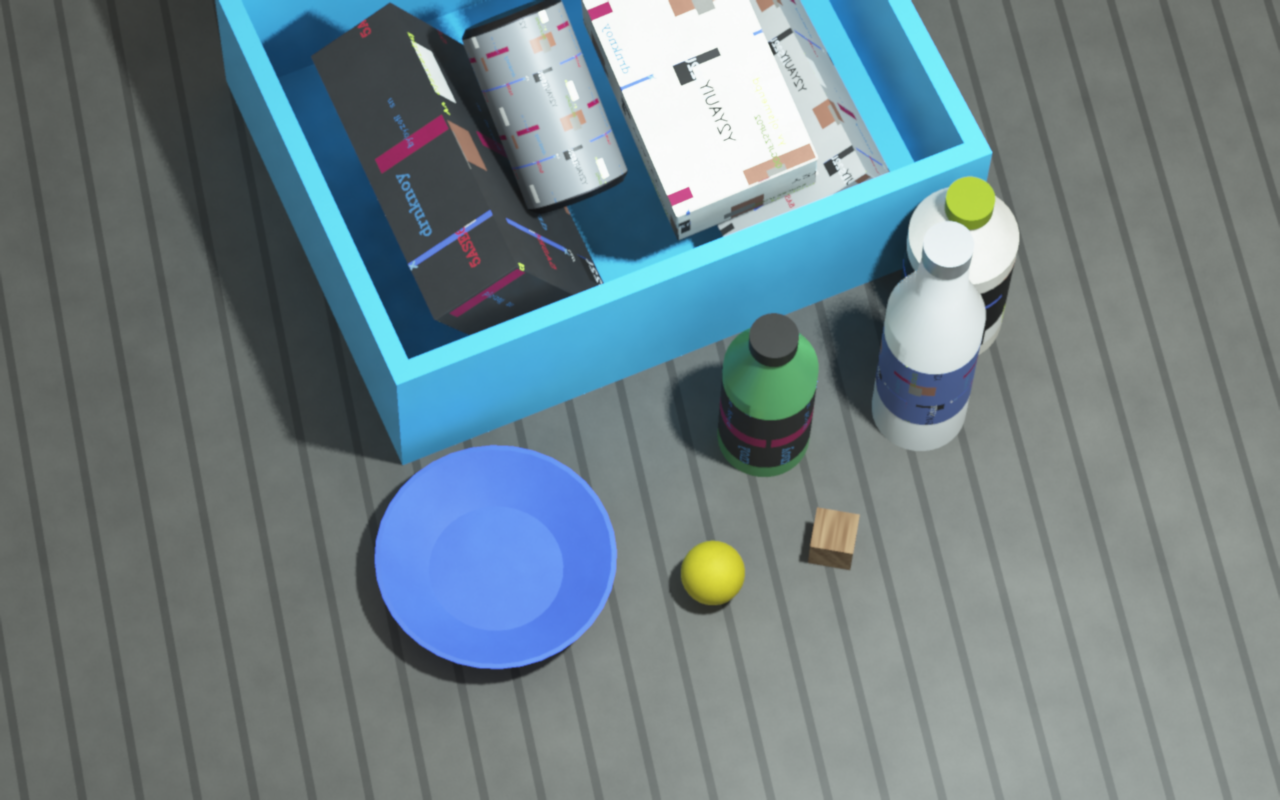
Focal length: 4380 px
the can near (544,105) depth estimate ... 2.68 m.
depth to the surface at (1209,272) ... 2.82 m.
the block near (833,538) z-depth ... 2.71 m.
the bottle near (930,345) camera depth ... 2.63 m.
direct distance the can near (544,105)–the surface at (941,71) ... 0.26 m.
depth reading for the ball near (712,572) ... 2.69 m.
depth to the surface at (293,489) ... 2.75 m.
